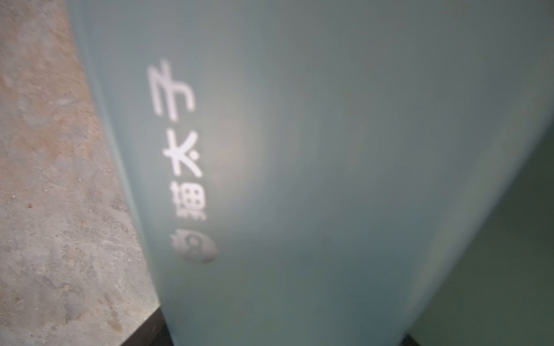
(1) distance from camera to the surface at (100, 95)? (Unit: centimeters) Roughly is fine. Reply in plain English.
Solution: In camera coordinates, the surface at (100, 95) has a depth of 10 centimeters.
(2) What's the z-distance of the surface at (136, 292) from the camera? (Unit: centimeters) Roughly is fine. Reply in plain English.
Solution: The distance from the camera to the surface at (136, 292) is 13 centimeters.
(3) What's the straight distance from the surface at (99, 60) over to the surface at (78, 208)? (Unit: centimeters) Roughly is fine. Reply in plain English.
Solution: The surface at (99, 60) and the surface at (78, 208) sit about 9 centimeters from each other.
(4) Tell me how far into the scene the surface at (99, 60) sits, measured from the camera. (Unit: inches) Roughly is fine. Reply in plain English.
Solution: From where the picture was taken, the surface at (99, 60) is about 4 inches away.
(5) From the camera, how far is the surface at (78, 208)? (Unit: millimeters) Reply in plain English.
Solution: Along the camera's viewing axis, the surface at (78, 208) is 124 millimeters out.
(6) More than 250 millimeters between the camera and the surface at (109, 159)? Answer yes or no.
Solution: No
